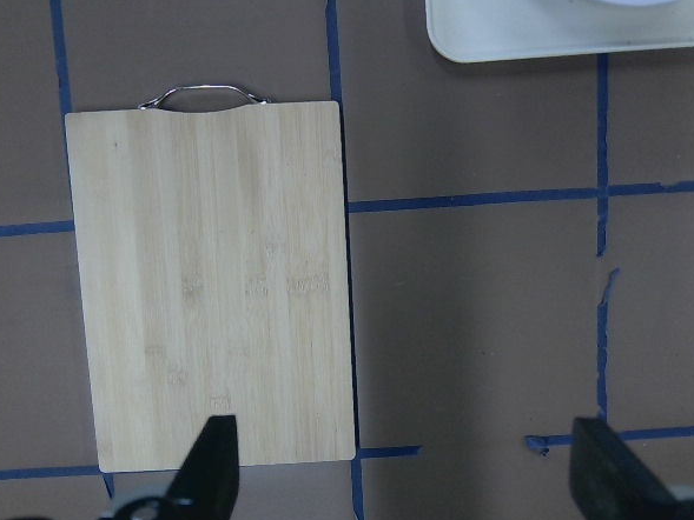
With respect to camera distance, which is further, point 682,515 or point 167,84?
point 167,84

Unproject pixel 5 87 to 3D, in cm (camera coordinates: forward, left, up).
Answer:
(47.8, 30.1, 15.2)

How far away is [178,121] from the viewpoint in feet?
1.553

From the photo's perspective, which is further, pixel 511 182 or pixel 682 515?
pixel 511 182

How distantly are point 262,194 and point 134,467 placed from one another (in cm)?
28.5

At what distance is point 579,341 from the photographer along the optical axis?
517 mm

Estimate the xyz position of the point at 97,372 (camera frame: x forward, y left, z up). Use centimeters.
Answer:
(50.5, 23.1, -10.4)

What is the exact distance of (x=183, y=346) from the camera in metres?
0.503

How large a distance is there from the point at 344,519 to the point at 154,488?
0.611 feet

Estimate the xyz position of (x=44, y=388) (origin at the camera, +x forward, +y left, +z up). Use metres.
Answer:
(0.513, 0.285, -0.121)

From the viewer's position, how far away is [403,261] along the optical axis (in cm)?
50.6

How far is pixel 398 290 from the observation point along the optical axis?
1.670 feet

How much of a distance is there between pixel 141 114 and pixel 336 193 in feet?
0.595

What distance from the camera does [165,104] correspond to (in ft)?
1.576

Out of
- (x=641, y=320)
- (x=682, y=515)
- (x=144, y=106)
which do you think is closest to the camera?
(x=682, y=515)

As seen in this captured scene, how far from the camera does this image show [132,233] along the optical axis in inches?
19.20

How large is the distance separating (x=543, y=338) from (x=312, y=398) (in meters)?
0.224

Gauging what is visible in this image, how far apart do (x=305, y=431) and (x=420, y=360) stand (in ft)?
0.411

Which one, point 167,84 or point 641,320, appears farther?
point 641,320

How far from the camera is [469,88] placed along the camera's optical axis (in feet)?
1.600

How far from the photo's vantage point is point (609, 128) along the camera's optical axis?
495mm

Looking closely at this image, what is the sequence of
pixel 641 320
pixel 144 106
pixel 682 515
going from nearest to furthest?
pixel 682 515, pixel 144 106, pixel 641 320

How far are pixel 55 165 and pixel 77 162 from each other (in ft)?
0.092
